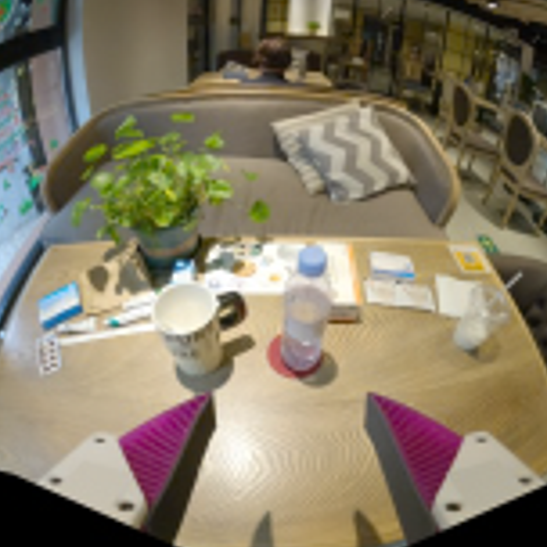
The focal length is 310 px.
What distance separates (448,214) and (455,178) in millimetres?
153

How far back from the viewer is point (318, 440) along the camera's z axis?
1.309ft

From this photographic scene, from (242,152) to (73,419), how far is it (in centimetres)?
135.9

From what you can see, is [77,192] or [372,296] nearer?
[372,296]

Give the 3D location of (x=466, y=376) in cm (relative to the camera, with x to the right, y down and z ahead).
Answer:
(34.1, 18.3, 46.2)

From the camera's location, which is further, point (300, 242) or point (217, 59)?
point (217, 59)

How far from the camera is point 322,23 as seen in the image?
364.7cm

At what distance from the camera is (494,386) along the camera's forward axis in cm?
43.9

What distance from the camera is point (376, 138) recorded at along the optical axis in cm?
122.7

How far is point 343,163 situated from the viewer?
1210 mm

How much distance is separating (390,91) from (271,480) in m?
6.47

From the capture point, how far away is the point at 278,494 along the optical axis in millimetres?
341

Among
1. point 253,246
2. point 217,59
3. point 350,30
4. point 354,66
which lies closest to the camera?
point 253,246

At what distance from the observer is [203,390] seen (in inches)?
17.86

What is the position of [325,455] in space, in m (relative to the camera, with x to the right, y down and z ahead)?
(0.070, 0.254, 0.383)

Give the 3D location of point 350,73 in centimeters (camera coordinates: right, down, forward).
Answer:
(120.6, -327.8, 426.7)

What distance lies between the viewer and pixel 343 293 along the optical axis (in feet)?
1.74

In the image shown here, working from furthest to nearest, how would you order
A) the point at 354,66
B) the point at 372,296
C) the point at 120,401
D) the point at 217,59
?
the point at 354,66 → the point at 217,59 → the point at 372,296 → the point at 120,401

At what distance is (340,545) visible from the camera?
0.28m

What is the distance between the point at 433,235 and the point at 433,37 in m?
5.89

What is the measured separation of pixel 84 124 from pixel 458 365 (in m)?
1.76

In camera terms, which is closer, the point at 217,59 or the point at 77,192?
the point at 77,192

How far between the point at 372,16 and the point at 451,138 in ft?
11.94
